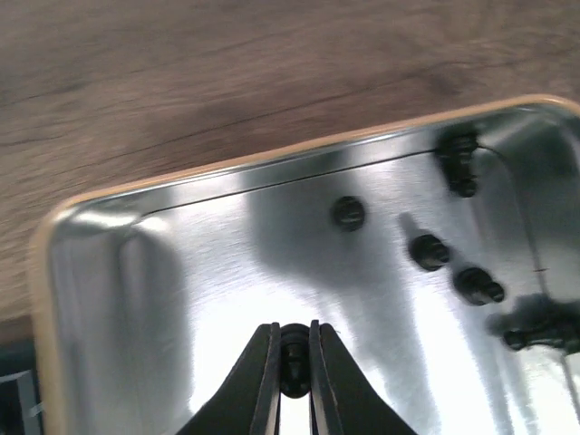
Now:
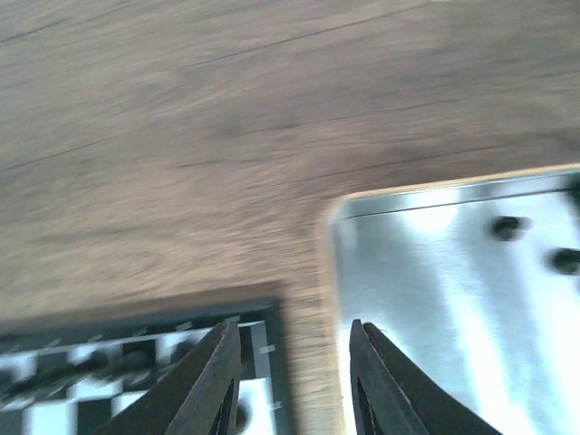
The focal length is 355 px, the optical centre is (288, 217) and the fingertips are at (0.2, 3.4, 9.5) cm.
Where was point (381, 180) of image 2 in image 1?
[193, 156]
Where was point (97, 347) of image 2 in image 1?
out of view
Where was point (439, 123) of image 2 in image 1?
[268, 68]
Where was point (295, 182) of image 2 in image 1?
[83, 168]
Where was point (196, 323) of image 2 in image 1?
out of view
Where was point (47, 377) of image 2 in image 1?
out of view
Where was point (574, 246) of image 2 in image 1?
[442, 229]
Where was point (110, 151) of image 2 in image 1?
out of view
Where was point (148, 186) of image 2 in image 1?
out of view
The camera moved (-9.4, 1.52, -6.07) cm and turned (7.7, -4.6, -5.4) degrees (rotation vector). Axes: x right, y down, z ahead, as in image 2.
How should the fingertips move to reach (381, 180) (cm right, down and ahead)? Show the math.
Match in image 1: (193, 156)
Lens distortion: small
With the camera's turn undone = (193, 156) rotated by (-7.7, 4.6, 5.4) degrees = (228, 198)
Shift in x = 228 − 381 = -153 px
Pixels from centre = 228 − 288 = -60 px
Depth = (focal length × move right − pixels from centre × move ahead) ÷ shift = (355 × (-9.4) − (-60) × (-6.07)) ÷ (-153) = (-3337 − 364.2) ÷ (-153) = -3701.2 ÷ (-153) = 24.2 cm
Right of the camera = (x − centre x) × depth ÷ focal length = (381 − 288) × 24.2 ÷ 355 = 6.3 cm
Down from the camera = (y − centre y) × depth ÷ focal length = (180 − 217) × 24.2 ÷ 355 = -2.5 cm
Offset = (right, down, depth) − fingertips = (6.3, -2.5, 24.2) − (0.2, 3.4, 9.5) = (6.1, -5.9, 14.7) cm
Would closing now pinch that exact spot? no
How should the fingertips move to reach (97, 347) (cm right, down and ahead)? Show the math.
Match in image 1: out of view, so can't triangulate
Depth ≈ 22.9 cm
Right of the camera ≈ -12.5 cm
Down from the camera ≈ 8.5 cm
Offset = (right, down, depth) − fingertips = (-12.5, 8.5, 22.9) − (0.2, 3.4, 9.5) = (-12.7, 5.1, 13.4) cm
Would closing now pinch that exact spot? no
